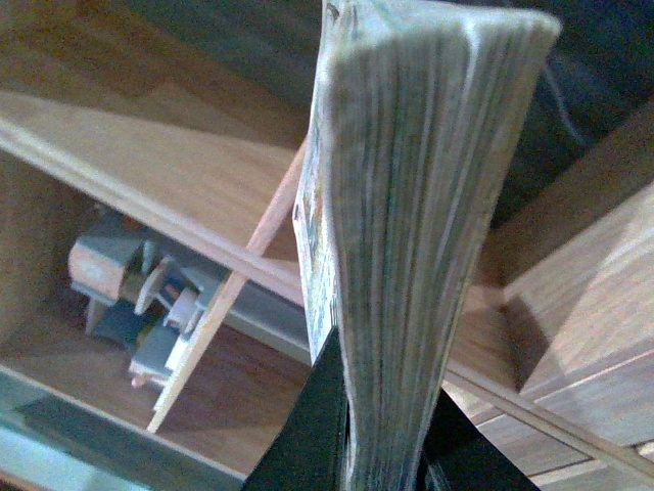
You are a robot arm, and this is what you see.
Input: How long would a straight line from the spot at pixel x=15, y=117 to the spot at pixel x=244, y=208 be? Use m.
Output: About 0.224 m.
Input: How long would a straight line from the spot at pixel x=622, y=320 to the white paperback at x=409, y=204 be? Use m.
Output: About 0.420 m.
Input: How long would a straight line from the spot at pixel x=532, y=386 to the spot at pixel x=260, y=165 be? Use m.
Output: About 0.392 m.
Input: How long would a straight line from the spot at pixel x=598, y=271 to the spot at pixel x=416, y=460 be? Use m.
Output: About 0.454 m.
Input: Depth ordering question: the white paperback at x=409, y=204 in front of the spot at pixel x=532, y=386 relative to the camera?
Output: Yes.
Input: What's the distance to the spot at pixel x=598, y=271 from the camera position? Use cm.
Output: About 42.9 cm.
